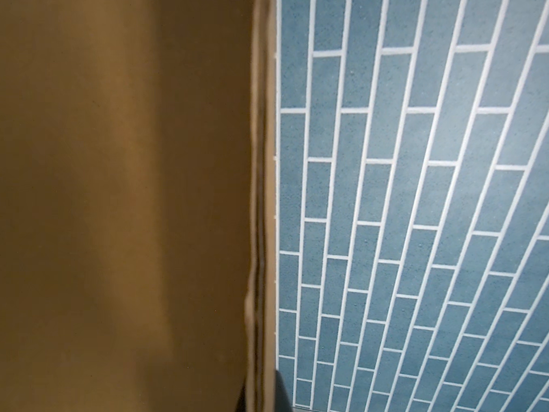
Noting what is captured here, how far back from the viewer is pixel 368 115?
387 mm

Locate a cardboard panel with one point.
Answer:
(74, 225)

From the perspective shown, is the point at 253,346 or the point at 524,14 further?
the point at 524,14

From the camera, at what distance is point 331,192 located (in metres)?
0.433

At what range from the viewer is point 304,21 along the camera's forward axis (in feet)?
1.181

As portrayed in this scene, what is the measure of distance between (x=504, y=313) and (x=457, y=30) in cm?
41.3

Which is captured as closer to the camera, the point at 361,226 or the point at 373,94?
the point at 373,94

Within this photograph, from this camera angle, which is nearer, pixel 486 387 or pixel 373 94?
pixel 373 94

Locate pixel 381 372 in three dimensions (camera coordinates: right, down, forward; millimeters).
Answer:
(221, 323, 560)

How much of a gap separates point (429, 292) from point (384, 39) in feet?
1.208

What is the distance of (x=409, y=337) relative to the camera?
515 millimetres

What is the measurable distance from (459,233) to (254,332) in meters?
0.463

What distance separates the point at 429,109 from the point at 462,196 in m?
0.128

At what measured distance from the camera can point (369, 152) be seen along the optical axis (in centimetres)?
40.4

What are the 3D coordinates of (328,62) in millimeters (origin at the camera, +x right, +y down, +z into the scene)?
(69, -170, 372)

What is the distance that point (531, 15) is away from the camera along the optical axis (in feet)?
1.078

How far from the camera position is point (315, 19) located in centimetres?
35.8

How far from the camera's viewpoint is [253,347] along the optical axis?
0.197 feet
